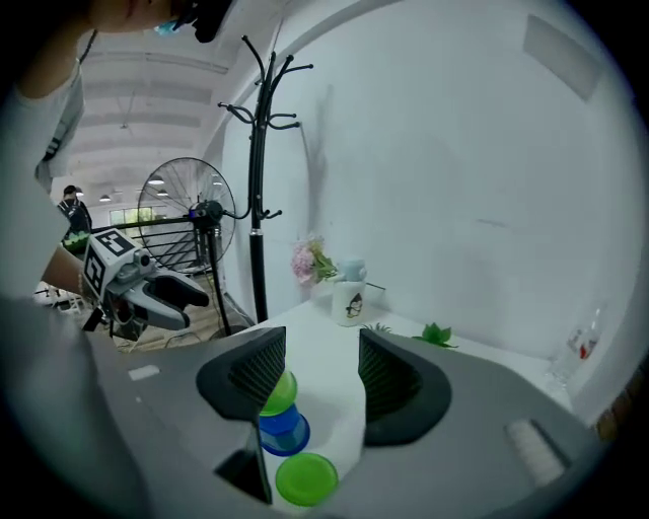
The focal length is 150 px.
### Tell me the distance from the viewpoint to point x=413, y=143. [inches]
12.9 inches.

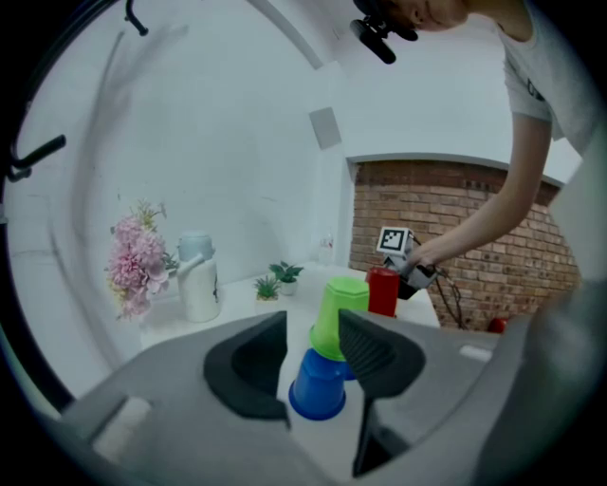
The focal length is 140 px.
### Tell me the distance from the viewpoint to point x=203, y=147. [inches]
12.1 inches.

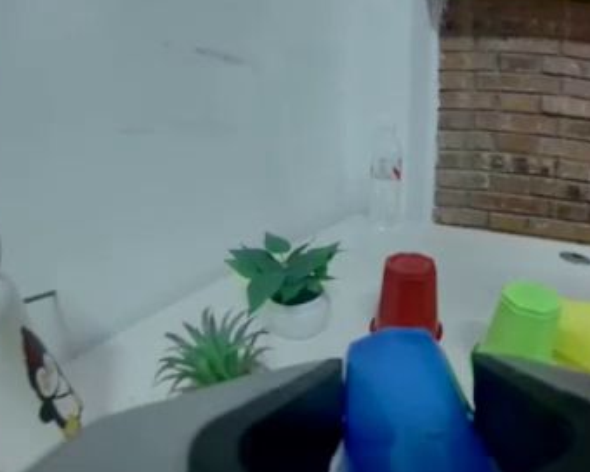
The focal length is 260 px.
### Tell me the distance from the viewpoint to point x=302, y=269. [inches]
8.7 inches.

